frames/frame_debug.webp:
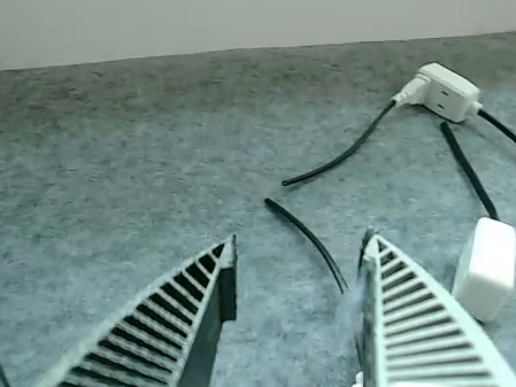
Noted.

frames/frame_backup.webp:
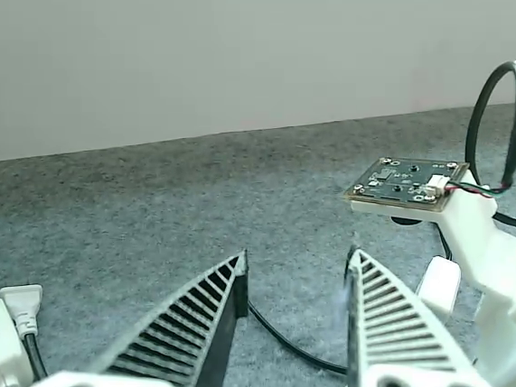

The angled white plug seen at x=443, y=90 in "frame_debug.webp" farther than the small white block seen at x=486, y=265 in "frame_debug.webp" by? 15.7 cm.
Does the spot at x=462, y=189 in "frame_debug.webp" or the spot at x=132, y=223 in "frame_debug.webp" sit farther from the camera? The spot at x=462, y=189 in "frame_debug.webp".
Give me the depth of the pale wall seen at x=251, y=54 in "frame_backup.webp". 45.2 cm.
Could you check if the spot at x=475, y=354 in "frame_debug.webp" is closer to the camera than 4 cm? Nope.
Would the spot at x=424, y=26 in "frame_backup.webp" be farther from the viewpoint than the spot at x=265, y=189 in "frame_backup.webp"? Yep.
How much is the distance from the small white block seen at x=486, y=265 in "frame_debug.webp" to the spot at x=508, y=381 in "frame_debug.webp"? 16.8 cm.
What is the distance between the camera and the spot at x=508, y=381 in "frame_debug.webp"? 8.2 cm.
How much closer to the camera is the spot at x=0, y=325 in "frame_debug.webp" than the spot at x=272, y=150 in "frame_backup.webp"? 22.7 cm.
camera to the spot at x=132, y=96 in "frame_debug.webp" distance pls 38.4 cm.
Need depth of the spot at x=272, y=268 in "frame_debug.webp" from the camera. 26.5 cm.
